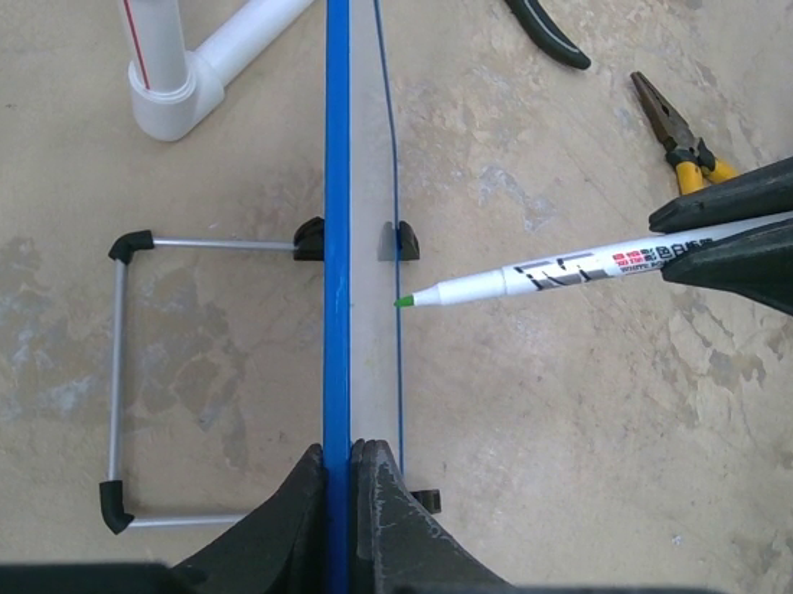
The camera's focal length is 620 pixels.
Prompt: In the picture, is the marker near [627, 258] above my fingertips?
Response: Yep.

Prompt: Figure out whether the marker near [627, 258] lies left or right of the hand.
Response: Right, judging by the image.

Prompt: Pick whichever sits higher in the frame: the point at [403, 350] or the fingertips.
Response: In the frame, the point at [403, 350] appears higher than the fingertips.

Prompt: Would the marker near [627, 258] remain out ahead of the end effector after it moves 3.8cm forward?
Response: yep

